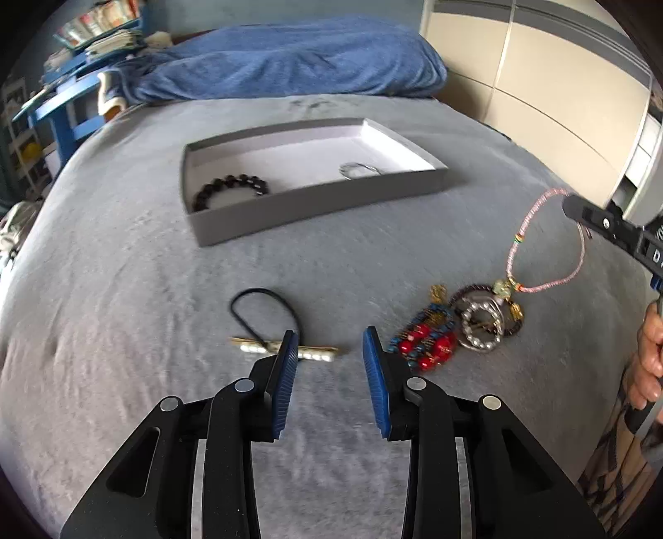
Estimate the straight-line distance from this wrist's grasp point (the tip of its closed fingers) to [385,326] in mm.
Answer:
53

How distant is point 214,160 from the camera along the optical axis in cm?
30.6

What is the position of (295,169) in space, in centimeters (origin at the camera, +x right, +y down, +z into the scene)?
(-4.5, -13.0, 29.7)

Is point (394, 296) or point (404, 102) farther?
point (404, 102)

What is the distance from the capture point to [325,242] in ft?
0.707

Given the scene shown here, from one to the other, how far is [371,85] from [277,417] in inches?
40.22

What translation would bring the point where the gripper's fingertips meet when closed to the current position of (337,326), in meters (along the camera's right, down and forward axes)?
(0.004, 0.000, 0.035)

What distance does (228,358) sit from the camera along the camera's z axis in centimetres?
14.3

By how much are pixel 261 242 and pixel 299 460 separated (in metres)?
0.166

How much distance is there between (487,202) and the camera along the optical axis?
0.304m

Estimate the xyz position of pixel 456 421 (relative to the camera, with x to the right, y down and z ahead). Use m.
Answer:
(0.039, 0.046, 0.063)

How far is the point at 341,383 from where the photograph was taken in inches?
5.52

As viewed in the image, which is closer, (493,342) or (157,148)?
(493,342)

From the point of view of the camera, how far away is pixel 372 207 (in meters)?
0.256

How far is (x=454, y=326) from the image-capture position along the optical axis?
6.37 inches

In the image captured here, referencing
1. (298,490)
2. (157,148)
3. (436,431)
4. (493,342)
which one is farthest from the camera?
(157,148)

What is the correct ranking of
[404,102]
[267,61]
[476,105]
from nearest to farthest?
1. [267,61]
2. [404,102]
3. [476,105]

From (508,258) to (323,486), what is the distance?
26.9 cm

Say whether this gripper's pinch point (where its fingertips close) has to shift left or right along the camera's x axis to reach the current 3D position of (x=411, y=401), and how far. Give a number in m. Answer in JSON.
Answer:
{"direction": "right", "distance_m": 0.026}

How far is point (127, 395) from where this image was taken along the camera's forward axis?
0.111m

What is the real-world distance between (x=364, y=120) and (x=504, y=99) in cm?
131.5

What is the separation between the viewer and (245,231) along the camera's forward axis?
0.209 metres

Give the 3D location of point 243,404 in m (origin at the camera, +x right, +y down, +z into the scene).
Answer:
(-0.027, 0.040, 0.068)

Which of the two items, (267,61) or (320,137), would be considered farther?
(267,61)

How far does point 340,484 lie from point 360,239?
0.613 ft

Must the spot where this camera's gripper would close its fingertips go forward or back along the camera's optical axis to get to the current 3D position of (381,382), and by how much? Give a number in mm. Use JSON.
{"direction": "back", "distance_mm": 50}

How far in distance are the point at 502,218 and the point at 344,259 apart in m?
0.242
